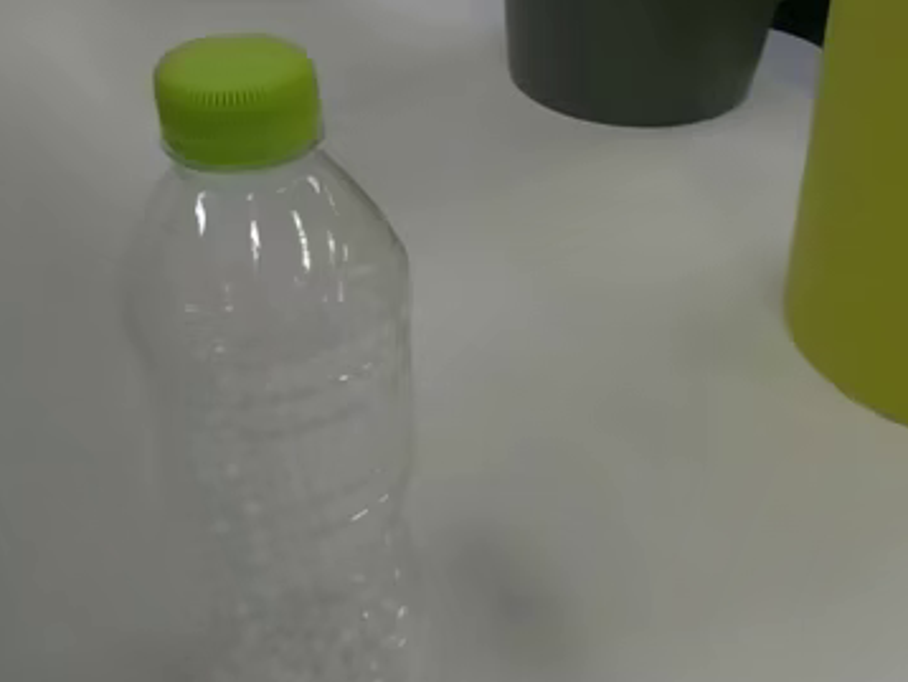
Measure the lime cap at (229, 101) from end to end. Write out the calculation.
True size ≈ 3.0 cm
Endpoints: (158, 109), (317, 93)
Size in pixels = √((317 − 158)² + (109 − 93)²) = 160 px
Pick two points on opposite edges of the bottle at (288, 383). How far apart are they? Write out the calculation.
True size ≈ 6.1 cm
Endpoints: (151, 387), (409, 380)
Size in pixels = √((409 − 151)² + (387 − 380)²) = 258 px
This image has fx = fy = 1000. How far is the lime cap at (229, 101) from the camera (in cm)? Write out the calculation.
Distance = focal length × true size / size in pixels = 1000 × 3.0 / 160 = 18.8 cm
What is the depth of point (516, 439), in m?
0.414
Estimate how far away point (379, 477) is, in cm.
25.6
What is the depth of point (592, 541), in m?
0.376
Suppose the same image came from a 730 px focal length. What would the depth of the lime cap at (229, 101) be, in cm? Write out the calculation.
Distance = focal length × true size / size in pixels = 730 × 3.0 / 160 = 13.7 cm
